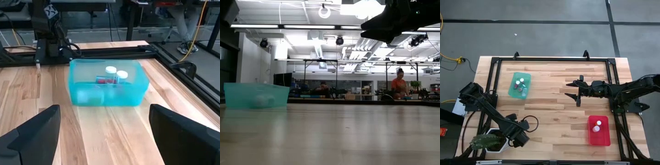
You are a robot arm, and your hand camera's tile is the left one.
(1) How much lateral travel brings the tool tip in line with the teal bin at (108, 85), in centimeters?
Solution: Right: 3.0cm
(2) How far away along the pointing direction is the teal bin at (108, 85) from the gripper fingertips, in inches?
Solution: Approx. 10.9in
